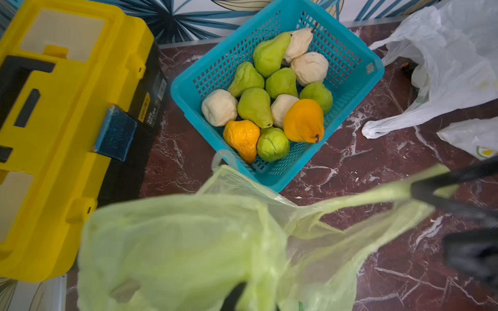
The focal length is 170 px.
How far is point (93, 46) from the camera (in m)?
0.24
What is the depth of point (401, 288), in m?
0.35
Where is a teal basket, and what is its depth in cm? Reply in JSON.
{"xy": [355, 72], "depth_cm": 38.3}
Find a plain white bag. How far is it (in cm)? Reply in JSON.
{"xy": [447, 38], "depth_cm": 39.6}
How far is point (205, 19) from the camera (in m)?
0.44
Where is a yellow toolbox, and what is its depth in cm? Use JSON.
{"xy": [75, 49], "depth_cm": 23.7}
